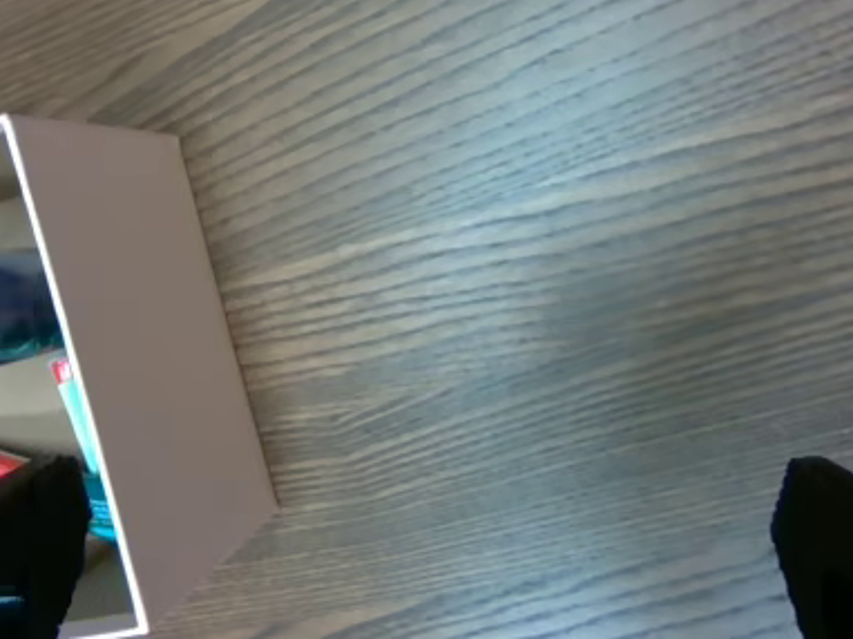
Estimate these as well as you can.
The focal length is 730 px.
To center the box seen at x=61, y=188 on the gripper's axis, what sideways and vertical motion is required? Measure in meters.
Left: 0.133 m; down: 0.024 m.

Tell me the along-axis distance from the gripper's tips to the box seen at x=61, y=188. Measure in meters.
0.175 m.

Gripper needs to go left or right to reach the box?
Left.

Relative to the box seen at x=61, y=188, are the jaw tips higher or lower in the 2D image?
Lower.

